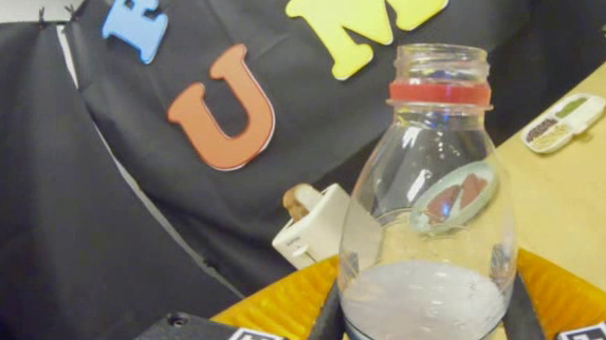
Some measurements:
- more remote of the spot at [500, 214] and the white two-part dish at [566, 123]: the white two-part dish at [566, 123]
- depth to the orange ribbed coaster at [575, 301]: 7.5 centimetres
- measured depth of the spot at [540, 244]: 32.3 centimetres
- the spot at [591, 5]-the spot at [222, 267] closer to camera: the spot at [591, 5]
- Distance (the orange ribbed coaster at [575, 301], the white two-part dish at [566, 123]): 59.3 centimetres
- the spot at [301, 158] camera depth: 83.1 centimetres
